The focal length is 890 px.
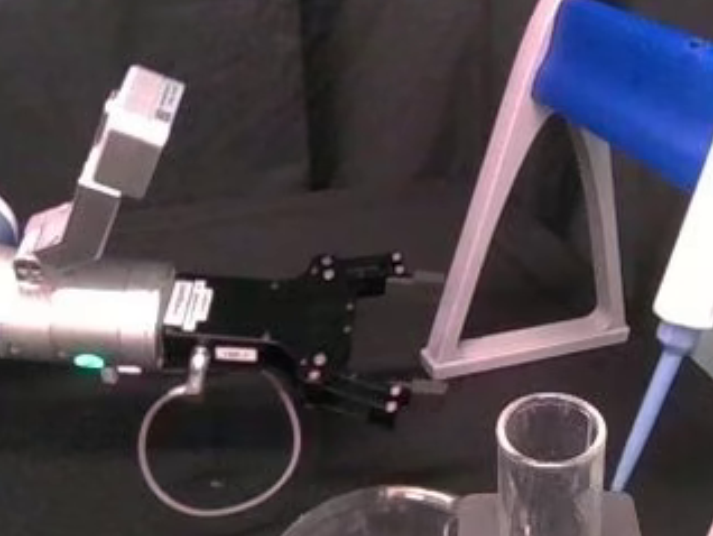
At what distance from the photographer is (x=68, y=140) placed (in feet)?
2.915

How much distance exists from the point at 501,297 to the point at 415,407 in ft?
0.590

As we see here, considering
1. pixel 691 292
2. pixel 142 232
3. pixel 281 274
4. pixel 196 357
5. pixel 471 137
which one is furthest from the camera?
pixel 471 137

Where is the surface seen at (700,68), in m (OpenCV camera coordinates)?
(0.171, -0.100, 0.418)

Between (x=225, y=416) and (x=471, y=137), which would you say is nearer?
(x=225, y=416)

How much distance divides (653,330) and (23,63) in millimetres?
612

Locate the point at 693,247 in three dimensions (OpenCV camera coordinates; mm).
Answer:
(148, -9, 372)

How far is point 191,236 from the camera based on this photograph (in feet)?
2.854

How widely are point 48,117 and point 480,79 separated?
1.429 feet

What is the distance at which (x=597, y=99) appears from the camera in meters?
0.496

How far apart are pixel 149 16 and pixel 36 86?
122 mm

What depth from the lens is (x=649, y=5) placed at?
0.912 meters

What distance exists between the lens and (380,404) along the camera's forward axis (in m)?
0.474

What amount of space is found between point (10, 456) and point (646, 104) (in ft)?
1.426

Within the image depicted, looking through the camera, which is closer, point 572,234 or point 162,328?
point 162,328

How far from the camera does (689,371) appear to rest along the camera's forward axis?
65.5 centimetres

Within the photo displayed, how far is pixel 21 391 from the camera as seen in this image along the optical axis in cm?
63.7

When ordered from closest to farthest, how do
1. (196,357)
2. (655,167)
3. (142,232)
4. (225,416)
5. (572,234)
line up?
(655,167) → (196,357) → (225,416) → (142,232) → (572,234)

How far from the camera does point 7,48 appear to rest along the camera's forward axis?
2.745ft

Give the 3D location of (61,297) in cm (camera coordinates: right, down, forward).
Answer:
(-14.6, 1.4, 47.0)

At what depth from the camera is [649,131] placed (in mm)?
452

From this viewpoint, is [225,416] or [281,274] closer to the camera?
[225,416]

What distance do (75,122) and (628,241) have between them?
627 millimetres
